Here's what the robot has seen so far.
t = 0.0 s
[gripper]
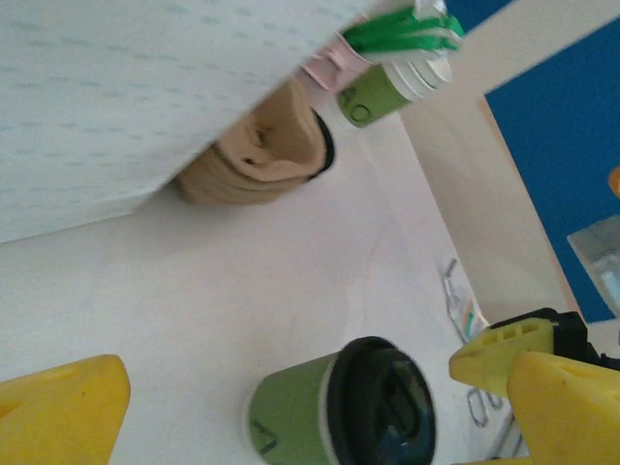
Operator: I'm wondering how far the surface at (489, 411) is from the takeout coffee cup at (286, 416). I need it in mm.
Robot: ~433 millimetres
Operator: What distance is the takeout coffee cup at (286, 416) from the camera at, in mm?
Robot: ~233 millimetres
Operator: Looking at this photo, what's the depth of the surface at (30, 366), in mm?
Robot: ~204 millimetres
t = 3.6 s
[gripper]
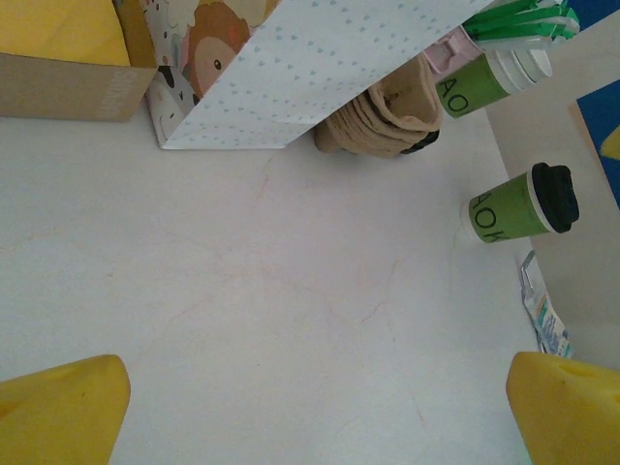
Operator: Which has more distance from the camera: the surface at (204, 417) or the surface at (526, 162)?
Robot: The surface at (526, 162)
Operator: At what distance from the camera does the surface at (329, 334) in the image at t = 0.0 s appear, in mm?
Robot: ~371 millimetres
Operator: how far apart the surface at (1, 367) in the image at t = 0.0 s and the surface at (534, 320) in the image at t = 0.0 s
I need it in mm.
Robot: ~297 millimetres
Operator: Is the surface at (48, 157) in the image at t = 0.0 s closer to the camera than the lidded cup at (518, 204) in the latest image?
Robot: Yes
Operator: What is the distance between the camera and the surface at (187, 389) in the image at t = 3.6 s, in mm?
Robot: ~226 millimetres
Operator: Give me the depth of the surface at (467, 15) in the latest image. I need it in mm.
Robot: ~215 millimetres
